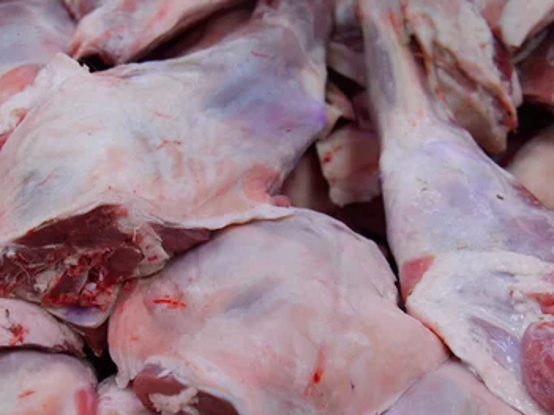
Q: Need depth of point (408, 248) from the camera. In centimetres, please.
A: 87.8
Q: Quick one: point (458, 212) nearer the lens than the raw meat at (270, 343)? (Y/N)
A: N
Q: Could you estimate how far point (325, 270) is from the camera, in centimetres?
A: 81.7
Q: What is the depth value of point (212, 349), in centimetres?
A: 76.5
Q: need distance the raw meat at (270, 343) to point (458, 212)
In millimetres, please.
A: 204
